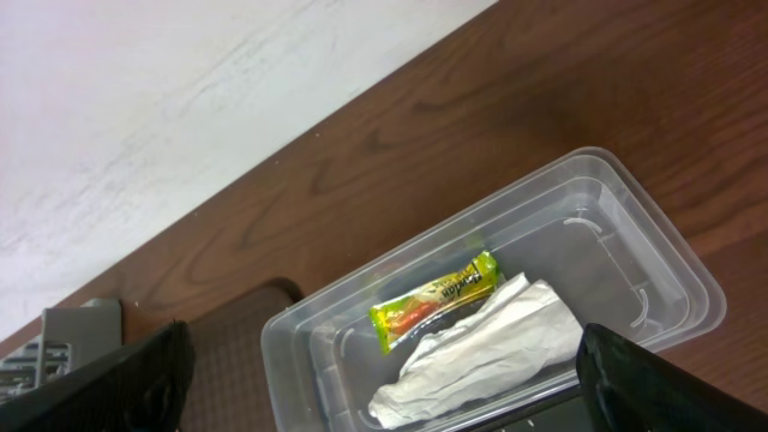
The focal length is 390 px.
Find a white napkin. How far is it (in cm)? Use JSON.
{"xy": [473, 360], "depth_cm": 33.0}
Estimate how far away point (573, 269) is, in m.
0.34
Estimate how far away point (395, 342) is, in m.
0.37
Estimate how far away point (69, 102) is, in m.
0.40
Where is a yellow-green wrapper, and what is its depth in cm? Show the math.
Pixel: (465, 286)
Opposite edges: (377, 331), (496, 263)
Apparent size = √((496 − 377)² + (331 − 263)²) = 137 px
True size ≈ 13.0 cm
Depth = focal length × true size ÷ apparent size = 390 × 13.0 ÷ 137 = 37.0 cm
